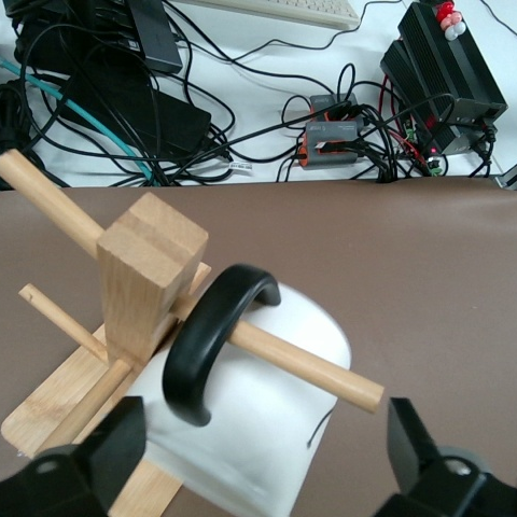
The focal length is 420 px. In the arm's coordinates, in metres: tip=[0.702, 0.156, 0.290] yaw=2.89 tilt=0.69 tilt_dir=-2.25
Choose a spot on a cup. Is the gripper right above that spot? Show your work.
Cup: at (252, 416)
Spot straight below the gripper: (266, 421)
Gap right in the image: about -0.006 m
Gap up in the image: about 0.000 m
Image right, in the arm's axes = (cos(yaw), sin(yaw)) = (cos(2.89), sin(2.89)) = (-0.969, 0.249)
Image up, in the arm's axes = (-sin(yaw), cos(yaw)) = (-0.249, -0.969)
Move = gap right * image right + gap up * image up = -0.006 * (-0.969, 0.249) + 0.000 * (-0.249, -0.969) = (0.006, -0.001) m
Goal = tip + move = (0.702, 0.156) + (0.006, -0.001) = (0.708, 0.155) m
Distance to move = sqrt(0.006^2 + (-0.001)^2) = 0.006 m
Lined up (within 0.02 m)? 0.006 < 0.02, so yes
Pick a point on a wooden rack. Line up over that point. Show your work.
Wooden rack: at (143, 285)
Spot straight below the gripper: (266, 421)
Gap right in the image: about -0.052 m
Gap up in the image: about 0.030 m
Image right, in the arm's axes = (cos(yaw), sin(yaw)) = (cos(2.89), sin(2.89)) = (-0.969, 0.249)
Image up, in the arm's axes = (-sin(yaw), cos(yaw)) = (-0.249, -0.969)
Move = gap right * image right + gap up * image up = -0.052 * (-0.969, 0.249) + 0.030 * (-0.249, -0.969) = (0.043, -0.042) m
Goal = tip + move = (0.702, 0.156) + (0.043, -0.042) = (0.745, 0.114) m
Distance to move = sqrt(0.043^2 + (-0.042)^2) = 0.060 m
Lined up before moving (within 0.02 m)? 0.060 >= 0.02, so no
